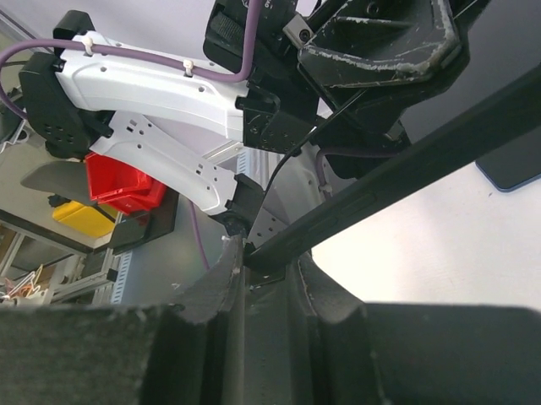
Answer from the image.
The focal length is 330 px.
Given point x=127, y=256 and point x=333, y=65, the farther one from the lens is point x=127, y=256.
From where the picture was taken, point x=352, y=105 is about 15 cm away.
Measured from the camera, point x=60, y=140 is 35 cm away.
Measured from the camera, the farther of point x=71, y=60 and point x=377, y=196 is point x=71, y=60.
Point x=439, y=73 has a depth from the camera of 10 cm.
